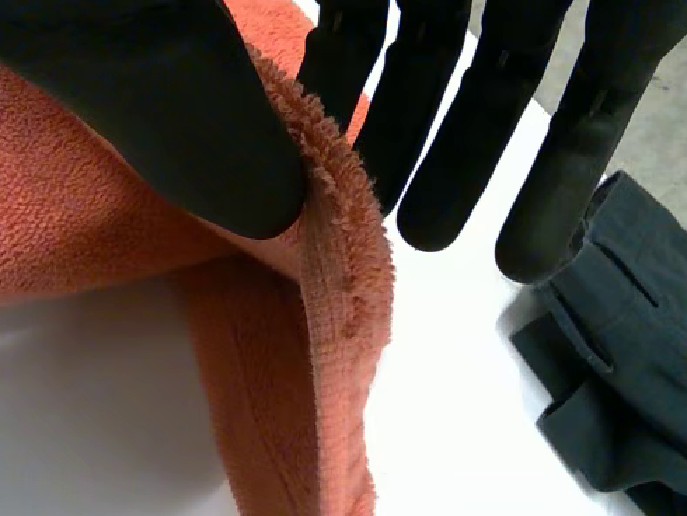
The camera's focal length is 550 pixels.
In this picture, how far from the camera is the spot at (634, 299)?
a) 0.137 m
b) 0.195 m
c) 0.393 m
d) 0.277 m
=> d
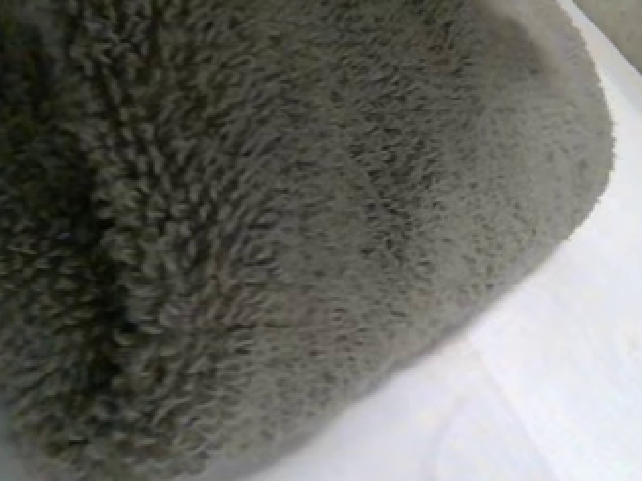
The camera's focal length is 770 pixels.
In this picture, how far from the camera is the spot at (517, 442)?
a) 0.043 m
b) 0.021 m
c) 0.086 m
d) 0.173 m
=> d
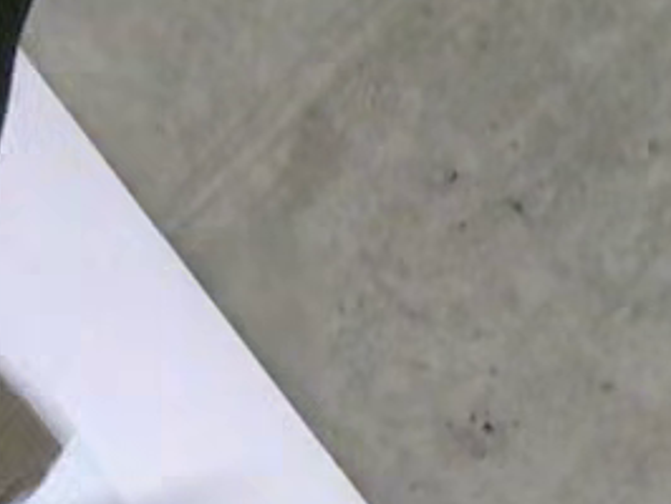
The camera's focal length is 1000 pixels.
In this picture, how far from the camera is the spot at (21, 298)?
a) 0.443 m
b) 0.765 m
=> a
